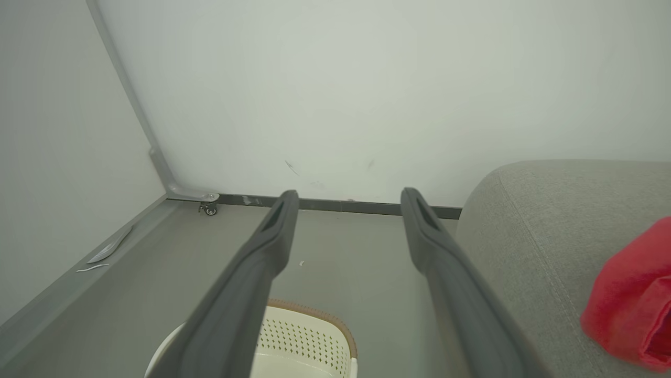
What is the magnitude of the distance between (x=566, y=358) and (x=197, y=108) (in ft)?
3.008

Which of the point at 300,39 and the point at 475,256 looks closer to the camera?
the point at 475,256

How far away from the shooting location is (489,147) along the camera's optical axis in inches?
25.98

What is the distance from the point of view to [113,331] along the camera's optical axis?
0.590 metres

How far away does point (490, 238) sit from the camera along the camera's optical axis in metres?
0.377

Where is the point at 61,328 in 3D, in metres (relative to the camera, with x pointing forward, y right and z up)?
(0.600, -0.678, -0.348)

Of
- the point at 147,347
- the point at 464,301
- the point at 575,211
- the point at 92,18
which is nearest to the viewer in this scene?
the point at 464,301

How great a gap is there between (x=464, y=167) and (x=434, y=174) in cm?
7.9

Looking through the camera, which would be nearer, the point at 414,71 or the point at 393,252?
the point at 414,71

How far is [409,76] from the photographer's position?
0.607 metres

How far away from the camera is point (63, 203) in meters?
0.632

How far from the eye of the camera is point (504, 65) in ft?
1.816

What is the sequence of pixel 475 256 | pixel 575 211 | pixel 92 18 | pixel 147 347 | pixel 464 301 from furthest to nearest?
pixel 92 18
pixel 147 347
pixel 475 256
pixel 575 211
pixel 464 301

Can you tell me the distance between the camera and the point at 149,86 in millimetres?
769

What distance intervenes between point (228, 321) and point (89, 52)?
0.963 metres

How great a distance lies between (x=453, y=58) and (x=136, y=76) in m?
0.875

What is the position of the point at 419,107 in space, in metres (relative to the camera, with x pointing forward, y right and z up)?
(0.642, 0.205, 0.197)

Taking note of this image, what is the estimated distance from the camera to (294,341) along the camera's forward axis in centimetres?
48.9

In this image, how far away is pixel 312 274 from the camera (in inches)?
26.93

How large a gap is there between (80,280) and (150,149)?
429 millimetres

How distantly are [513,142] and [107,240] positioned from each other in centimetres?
114.1

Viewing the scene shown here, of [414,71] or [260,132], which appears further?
[260,132]

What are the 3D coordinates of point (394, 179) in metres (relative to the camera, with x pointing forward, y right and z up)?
(0.772, 0.173, 0.022)
